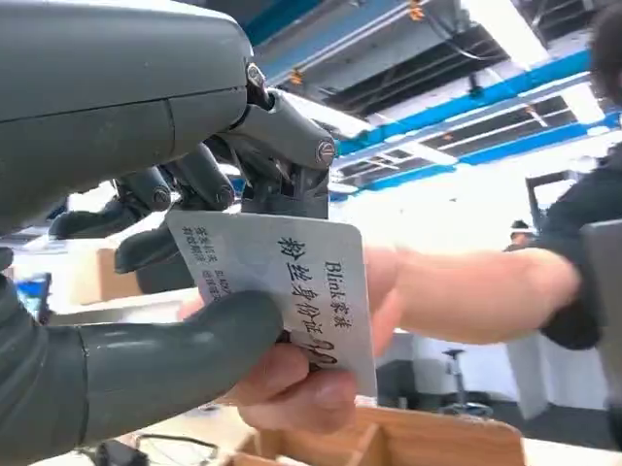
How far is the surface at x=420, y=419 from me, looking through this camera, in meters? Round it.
~0.28 m
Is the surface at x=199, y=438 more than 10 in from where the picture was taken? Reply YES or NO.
YES
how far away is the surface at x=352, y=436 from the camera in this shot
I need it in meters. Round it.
~0.33 m
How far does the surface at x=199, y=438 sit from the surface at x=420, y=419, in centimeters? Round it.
~52 cm
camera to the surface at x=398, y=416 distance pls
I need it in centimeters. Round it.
~29 cm
